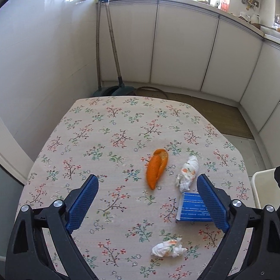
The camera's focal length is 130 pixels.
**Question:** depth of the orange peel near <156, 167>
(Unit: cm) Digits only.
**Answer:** 27.8

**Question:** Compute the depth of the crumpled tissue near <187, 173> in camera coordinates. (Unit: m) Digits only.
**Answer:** 0.260

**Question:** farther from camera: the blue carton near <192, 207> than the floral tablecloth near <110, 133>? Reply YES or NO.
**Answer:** NO

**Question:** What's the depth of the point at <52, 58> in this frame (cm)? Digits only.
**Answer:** 39.8

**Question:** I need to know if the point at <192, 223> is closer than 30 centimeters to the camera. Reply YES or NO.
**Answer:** YES

